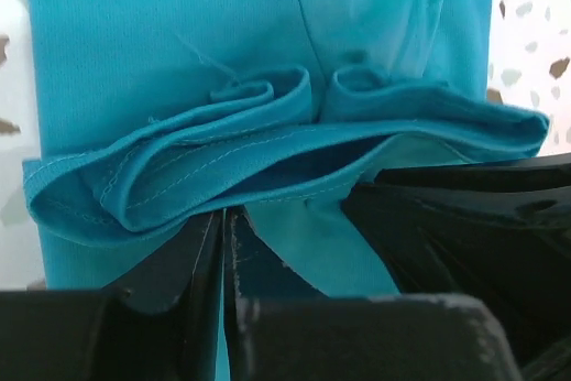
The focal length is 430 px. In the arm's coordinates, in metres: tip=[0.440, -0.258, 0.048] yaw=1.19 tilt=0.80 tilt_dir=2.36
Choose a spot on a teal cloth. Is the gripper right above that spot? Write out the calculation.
Teal cloth: pixel (261, 36)
Spot straight below the gripper: (196, 184)
Error right in the picture ≈ 0.020 m
Error up in the picture ≈ 0.060 m
Picture right, in the arm's axes = (cos(yaw), sin(yaw)) = (cos(1.19), sin(1.19)) = (0.372, 0.928)
Picture up, in the arm's axes = (-sin(yaw), cos(yaw)) = (-0.928, 0.372)
Move = error right × picture right + error up × picture up = 0.020 × (0.372, 0.928) + 0.060 × (-0.928, 0.372) = (-0.048, 0.041) m
New position = tip + move = (0.440, -0.258) + (-0.048, 0.041) = (0.392, -0.217) m
Distance to move = √((-0.048)² + 0.041²) = 0.063 m
Lined up (within 0.02 m)? 0.063 ≥ 0.02, so no
